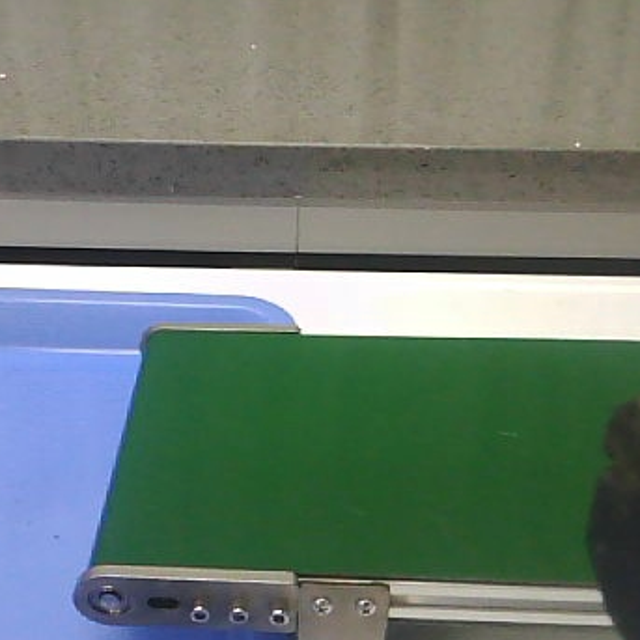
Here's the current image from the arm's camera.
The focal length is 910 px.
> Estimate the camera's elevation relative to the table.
0.331 metres
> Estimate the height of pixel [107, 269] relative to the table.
0.000 metres
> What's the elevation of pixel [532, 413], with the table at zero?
0.063 metres
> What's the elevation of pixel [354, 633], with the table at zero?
0.041 metres
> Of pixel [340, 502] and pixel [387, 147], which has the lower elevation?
pixel [340, 502]
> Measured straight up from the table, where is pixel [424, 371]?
0.063 metres
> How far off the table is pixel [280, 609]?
0.056 metres
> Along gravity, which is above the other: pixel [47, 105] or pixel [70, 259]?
pixel [47, 105]
